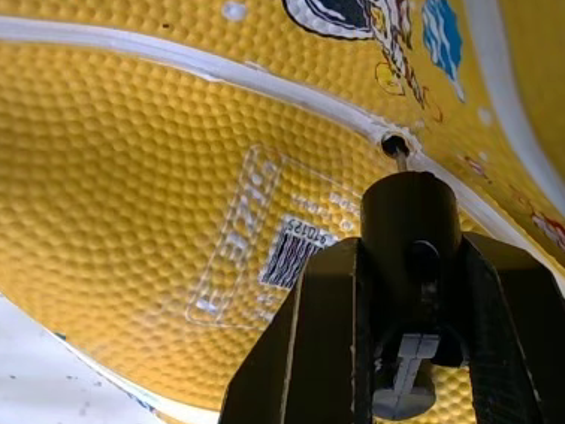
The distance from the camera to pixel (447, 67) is 7.9 centimeters.
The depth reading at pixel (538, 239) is 9.3 centimeters.
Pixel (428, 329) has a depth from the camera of 8.5 centimeters.
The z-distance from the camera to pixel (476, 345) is 8.5 centimeters.
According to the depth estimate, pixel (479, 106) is 7.6 centimeters from the camera.
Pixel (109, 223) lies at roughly 10.7 centimeters from the camera.
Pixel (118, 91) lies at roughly 10.7 centimeters from the camera.
